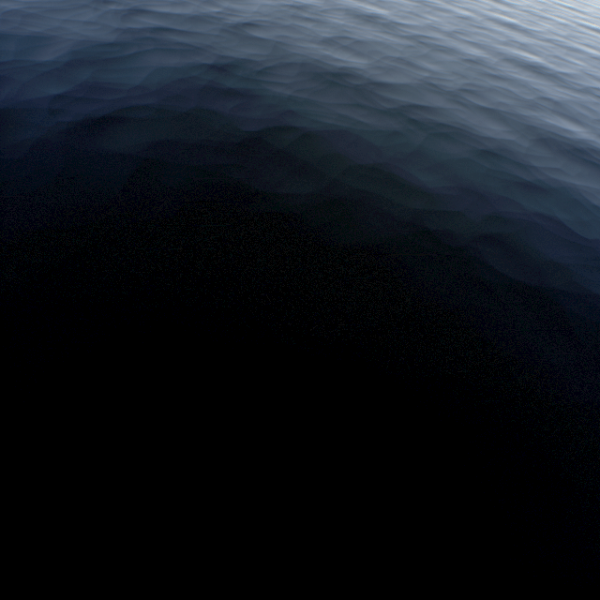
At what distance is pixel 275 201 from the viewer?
45.6 ft

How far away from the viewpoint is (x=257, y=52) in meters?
23.6

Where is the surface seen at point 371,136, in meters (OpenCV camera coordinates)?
(4.55, -10.38, 19.03)

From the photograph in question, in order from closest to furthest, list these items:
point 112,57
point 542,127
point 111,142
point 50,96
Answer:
1. point 111,142
2. point 50,96
3. point 112,57
4. point 542,127

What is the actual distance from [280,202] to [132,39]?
19.2 m

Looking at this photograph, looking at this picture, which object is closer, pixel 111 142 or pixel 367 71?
pixel 111 142

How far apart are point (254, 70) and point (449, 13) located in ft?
138

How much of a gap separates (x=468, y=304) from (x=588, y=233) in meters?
11.0

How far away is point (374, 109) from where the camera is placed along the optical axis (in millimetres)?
21375

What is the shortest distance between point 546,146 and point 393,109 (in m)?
12.1

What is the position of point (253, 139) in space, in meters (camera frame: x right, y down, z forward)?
(-2.57, -8.89, 16.59)

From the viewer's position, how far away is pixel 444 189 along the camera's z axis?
1697 cm

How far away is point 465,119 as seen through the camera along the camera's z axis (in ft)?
75.5

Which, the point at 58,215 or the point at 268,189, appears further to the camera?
the point at 268,189

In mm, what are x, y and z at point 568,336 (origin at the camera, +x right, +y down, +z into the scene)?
(11017, 1480, 12305)

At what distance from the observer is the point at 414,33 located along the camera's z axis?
34.6 meters

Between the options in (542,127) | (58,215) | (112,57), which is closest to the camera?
(58,215)

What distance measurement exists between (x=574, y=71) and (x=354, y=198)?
4419cm

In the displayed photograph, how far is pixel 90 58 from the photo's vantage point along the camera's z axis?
1869 centimetres

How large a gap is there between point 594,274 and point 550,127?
17.5 meters

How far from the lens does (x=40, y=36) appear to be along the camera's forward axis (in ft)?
63.2

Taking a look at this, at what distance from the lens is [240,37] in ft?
81.5

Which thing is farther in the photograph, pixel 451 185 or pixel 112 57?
pixel 112 57
